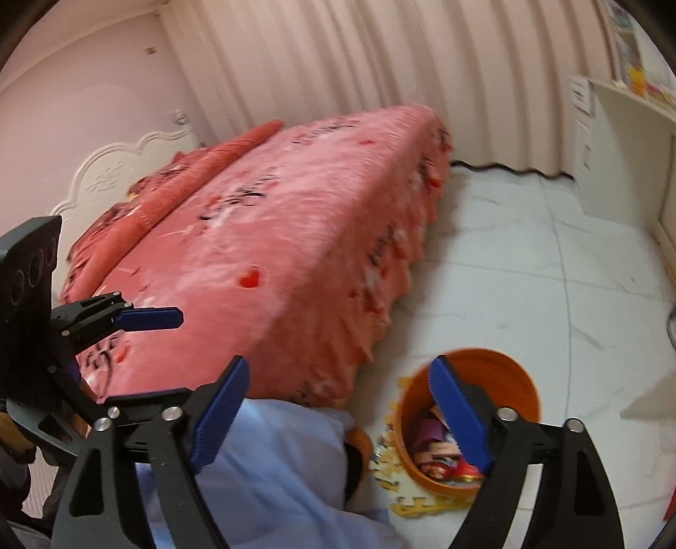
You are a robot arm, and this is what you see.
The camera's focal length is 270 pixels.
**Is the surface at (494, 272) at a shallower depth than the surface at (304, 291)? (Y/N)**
N.

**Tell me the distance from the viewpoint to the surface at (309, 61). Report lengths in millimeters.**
1382 millimetres.

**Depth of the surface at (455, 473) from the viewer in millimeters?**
395 millimetres.

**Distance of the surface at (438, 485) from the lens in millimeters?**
233 millimetres.

